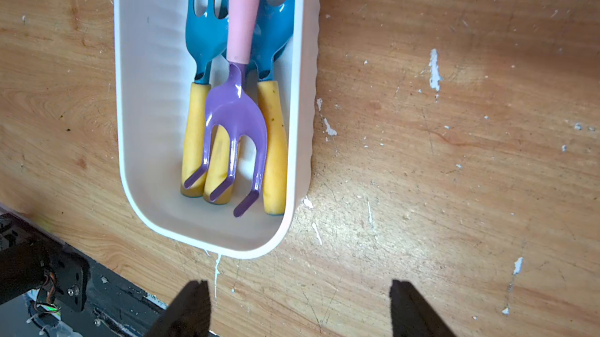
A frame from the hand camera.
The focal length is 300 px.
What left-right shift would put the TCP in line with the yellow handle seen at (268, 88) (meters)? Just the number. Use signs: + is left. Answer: 0.031
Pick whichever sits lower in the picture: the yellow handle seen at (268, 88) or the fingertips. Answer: the fingertips
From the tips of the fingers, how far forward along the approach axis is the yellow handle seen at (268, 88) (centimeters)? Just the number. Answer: 16.2
